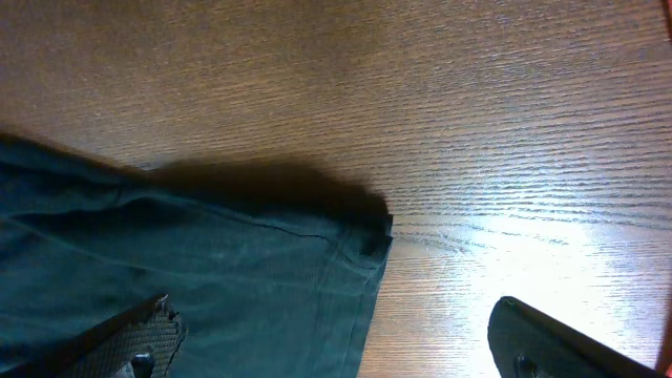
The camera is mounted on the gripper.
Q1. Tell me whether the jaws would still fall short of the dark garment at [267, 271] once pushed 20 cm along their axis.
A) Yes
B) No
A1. B)

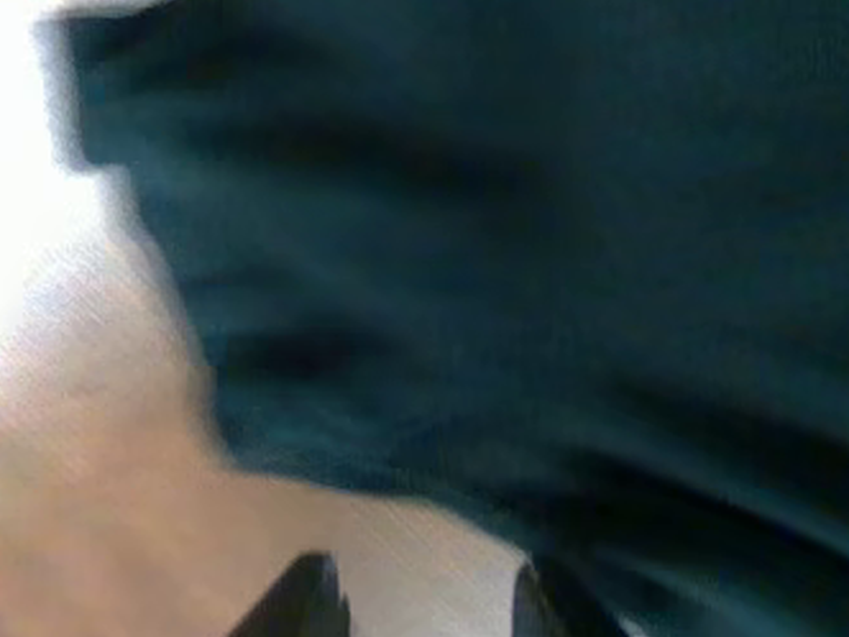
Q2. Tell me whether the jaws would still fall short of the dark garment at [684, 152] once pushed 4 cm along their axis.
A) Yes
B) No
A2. A)

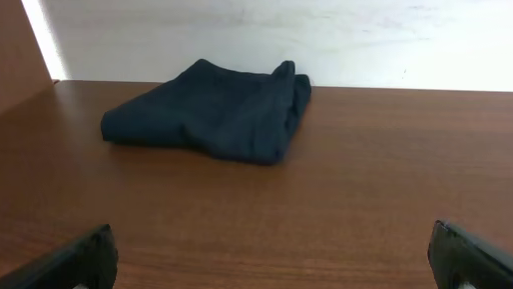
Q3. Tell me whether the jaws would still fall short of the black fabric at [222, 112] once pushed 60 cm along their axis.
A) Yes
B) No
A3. B)

